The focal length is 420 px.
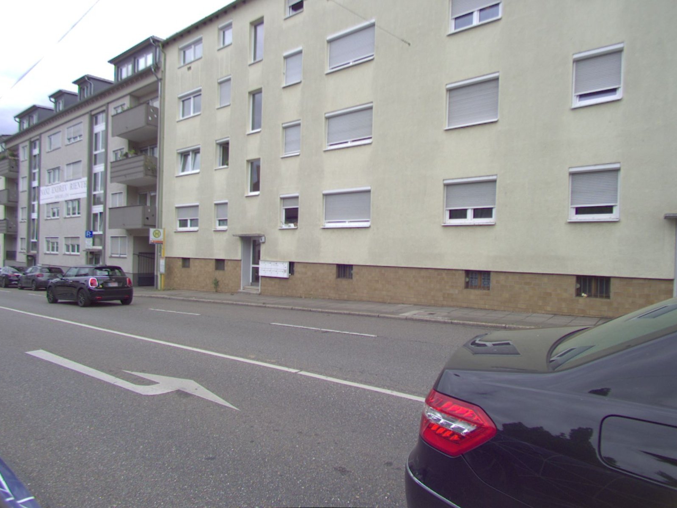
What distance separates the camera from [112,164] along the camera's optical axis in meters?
27.4

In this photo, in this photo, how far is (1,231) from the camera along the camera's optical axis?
128 feet

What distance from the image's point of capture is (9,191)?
41.4m

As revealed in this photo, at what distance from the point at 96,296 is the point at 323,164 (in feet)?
29.9

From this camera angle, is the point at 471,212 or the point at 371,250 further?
the point at 371,250

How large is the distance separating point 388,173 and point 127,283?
375 inches

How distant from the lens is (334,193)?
15.9 m

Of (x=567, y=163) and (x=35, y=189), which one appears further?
(x=35, y=189)

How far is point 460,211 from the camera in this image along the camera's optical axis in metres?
13.4

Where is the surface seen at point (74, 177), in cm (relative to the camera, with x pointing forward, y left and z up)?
(3139, 2001, 562)

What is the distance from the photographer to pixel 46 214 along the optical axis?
3466 cm

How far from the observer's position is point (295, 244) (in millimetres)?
17057

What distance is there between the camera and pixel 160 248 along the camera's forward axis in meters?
23.2

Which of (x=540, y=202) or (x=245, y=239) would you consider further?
(x=245, y=239)

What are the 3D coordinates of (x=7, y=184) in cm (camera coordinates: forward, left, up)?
(4132, 3315, 673)

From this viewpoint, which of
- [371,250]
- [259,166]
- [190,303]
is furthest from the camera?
[259,166]

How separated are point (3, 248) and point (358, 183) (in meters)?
43.1

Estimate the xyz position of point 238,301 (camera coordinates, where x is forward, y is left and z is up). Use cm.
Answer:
(1670, 400, -185)

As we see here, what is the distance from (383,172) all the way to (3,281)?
27958 millimetres

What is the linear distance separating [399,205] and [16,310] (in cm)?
1275

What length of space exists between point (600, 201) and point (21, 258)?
1765 inches

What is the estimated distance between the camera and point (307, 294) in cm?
1668

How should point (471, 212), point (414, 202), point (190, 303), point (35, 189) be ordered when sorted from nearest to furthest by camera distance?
point (471, 212)
point (414, 202)
point (190, 303)
point (35, 189)
